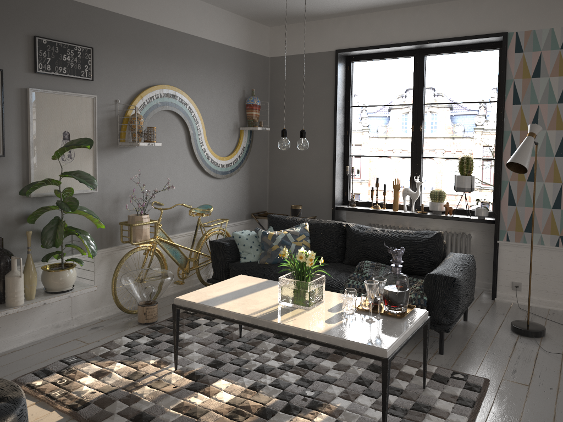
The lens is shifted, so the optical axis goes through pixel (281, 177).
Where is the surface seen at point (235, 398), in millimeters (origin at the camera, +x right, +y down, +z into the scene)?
(-269, 1293, 2852)

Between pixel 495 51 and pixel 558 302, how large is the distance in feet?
107

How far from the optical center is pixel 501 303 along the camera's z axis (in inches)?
186

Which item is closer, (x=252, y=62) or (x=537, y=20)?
(x=537, y=20)

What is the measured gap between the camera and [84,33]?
3.93 metres

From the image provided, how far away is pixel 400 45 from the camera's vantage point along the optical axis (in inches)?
206

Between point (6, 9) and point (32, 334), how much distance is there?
2.38 meters

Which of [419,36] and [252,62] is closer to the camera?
[419,36]

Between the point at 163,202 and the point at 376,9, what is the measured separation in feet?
10.1

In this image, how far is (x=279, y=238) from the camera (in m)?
4.53

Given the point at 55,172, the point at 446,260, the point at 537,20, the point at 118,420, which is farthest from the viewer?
the point at 537,20

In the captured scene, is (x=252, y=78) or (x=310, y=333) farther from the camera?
(x=252, y=78)

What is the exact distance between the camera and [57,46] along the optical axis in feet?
12.2

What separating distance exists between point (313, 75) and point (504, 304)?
10.6ft

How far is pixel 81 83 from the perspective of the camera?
3928 mm

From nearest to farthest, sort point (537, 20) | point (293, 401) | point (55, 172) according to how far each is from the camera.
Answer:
point (293, 401), point (55, 172), point (537, 20)

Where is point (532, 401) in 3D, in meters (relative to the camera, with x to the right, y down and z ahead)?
(1.50, 1.34, 2.90)

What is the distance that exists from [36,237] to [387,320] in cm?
264

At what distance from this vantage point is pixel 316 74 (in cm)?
583

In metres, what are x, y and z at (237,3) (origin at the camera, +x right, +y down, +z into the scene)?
(-0.47, -1.84, 5.15)

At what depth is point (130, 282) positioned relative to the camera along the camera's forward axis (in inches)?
153

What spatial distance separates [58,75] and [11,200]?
1.00 m

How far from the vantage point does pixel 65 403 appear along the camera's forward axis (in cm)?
276
